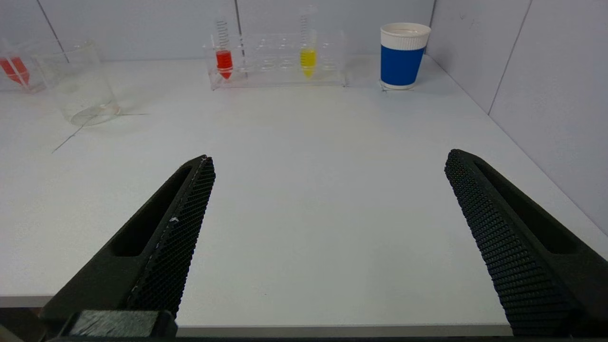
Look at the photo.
Where along the depth axis is point <147, 128>, counting from the camera? I need it in cm. Tell me briefly.
=> 44.5 cm.
What is the Euclidean distance between point <374, 285> and point <293, 255>? I need it in cm. Tell me briefly.
=> Roughly 7.0 cm.
Which is the closer of the two, point <347, 270> or point <267, 193>? Tell me briefly.
=> Should be point <347, 270>.
